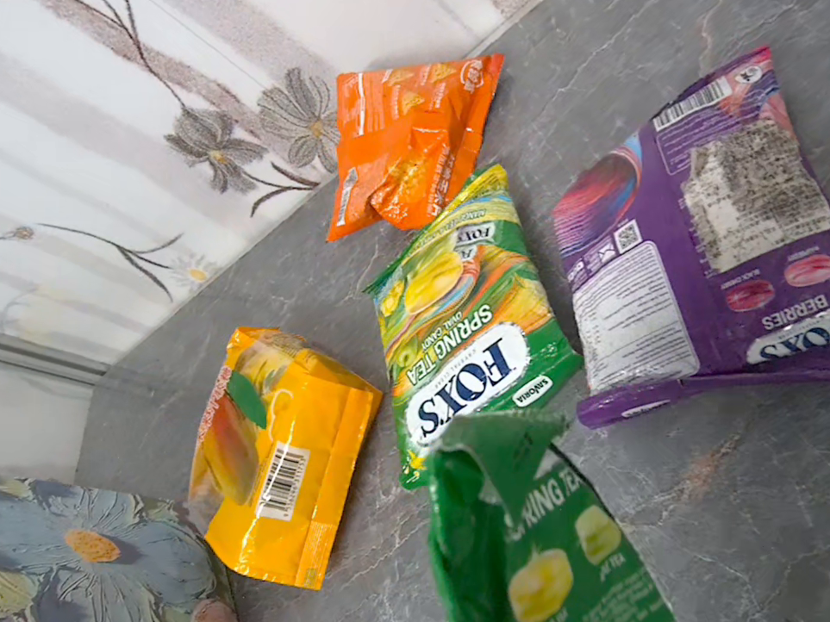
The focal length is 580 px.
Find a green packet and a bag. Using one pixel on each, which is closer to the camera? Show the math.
Green packet: at (542, 578), depth ≈ 10.2 cm
Bag: at (720, 276), depth ≈ 24.9 cm
Compare the depths: 10.2 < 24.9
Answer: green packet
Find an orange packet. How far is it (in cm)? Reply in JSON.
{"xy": [410, 111], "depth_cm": 42.0}
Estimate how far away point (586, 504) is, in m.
0.114
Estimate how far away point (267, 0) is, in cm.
46.2
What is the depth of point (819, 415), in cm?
23.8
